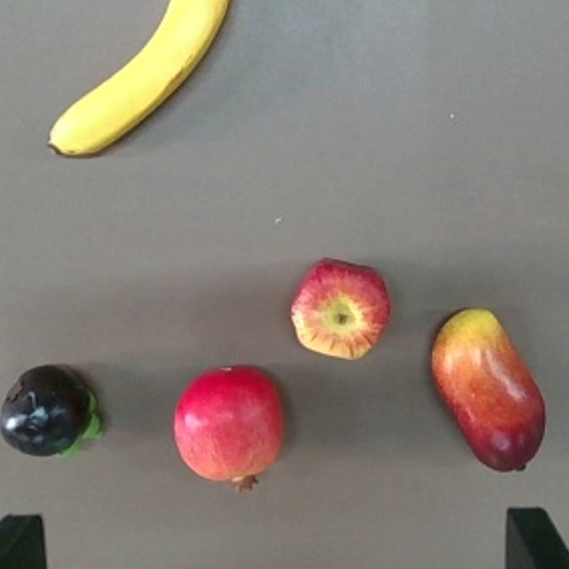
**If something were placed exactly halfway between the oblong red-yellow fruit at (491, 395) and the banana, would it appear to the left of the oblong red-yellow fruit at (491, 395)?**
yes

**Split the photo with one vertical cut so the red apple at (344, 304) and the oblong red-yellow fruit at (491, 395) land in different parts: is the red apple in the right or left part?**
left

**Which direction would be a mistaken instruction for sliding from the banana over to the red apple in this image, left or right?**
left

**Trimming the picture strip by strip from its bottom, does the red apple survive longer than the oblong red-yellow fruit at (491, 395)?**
yes

